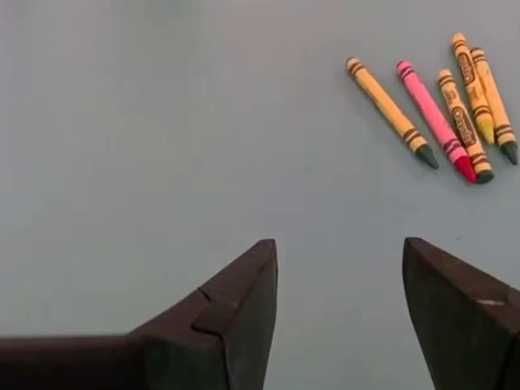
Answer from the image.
Putting the yellow crayon near 480,108 and the yellowish crayon near 370,86 in a lunchbox without changing their sideways order in the image, on which side does the yellowish crayon near 370,86 end up: left or right?
Answer: left
If a cursor moved straight across the picture from left to right, would it pass the yellow crayon near 480,108 before the yellowish crayon near 370,86?
Answer: no
